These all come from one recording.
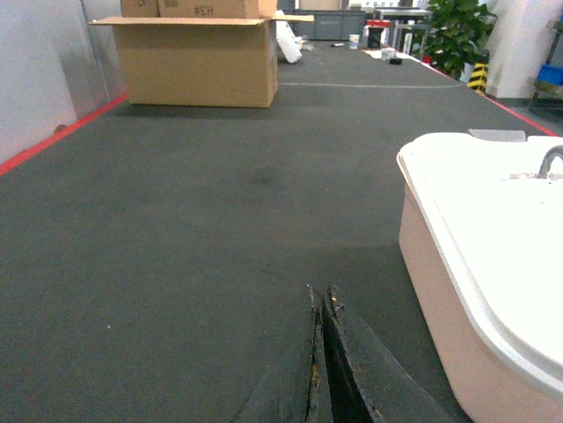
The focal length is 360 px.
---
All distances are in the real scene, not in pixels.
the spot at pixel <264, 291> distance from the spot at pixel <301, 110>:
797 millimeters
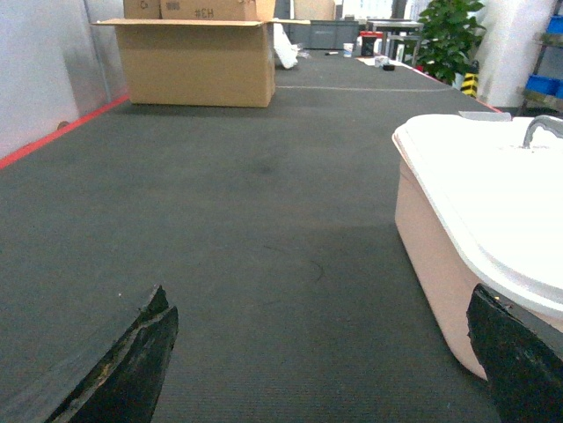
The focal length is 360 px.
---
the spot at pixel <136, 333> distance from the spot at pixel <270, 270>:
365 millimeters
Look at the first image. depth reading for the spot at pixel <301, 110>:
1104 millimeters
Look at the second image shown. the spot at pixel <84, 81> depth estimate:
1073 millimeters
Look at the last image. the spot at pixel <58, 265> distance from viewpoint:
446 millimeters
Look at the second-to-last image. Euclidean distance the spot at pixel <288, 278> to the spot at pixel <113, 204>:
353 millimeters
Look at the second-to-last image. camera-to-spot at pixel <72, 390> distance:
327 millimeters
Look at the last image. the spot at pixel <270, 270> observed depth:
442 millimeters
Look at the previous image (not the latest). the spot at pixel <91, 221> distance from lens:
566 millimeters
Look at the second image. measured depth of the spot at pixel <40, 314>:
377 millimeters
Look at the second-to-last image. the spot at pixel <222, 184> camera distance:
679 millimeters
